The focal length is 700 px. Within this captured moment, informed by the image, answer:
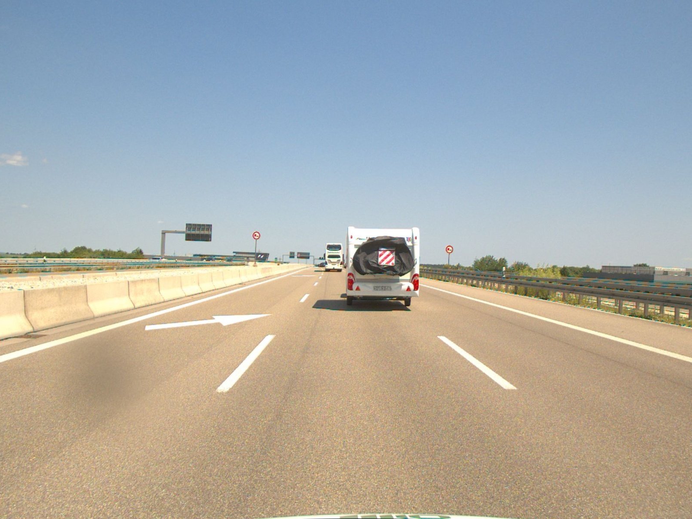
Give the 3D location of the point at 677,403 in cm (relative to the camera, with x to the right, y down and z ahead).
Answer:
(367, 152, 767)

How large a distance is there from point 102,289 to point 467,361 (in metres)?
11.6

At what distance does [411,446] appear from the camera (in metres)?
5.79

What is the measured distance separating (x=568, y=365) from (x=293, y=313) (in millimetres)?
10893

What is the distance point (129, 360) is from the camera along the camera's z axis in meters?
10.5

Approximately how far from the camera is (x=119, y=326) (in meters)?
15.6

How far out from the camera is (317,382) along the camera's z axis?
882 centimetres

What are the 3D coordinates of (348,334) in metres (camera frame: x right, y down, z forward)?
(0.06, 1.50, 14.66)

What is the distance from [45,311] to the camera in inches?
591

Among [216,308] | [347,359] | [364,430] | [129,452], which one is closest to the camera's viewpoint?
[129,452]

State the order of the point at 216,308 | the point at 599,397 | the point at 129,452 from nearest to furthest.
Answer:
the point at 129,452 → the point at 599,397 → the point at 216,308

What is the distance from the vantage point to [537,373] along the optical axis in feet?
31.8

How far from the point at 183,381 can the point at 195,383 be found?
0.31 meters

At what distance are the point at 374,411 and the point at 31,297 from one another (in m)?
9.90

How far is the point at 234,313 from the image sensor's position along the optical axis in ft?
65.5

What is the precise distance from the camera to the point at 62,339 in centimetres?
1292

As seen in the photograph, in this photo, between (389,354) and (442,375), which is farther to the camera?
(389,354)

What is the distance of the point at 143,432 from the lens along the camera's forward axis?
615cm

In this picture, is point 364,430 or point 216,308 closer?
point 364,430

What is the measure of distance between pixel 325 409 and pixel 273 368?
2749 millimetres

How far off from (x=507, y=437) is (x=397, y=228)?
15.0 metres

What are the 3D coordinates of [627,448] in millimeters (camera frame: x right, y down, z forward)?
(2350, 1500, 5790)

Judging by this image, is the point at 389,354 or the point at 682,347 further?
the point at 682,347
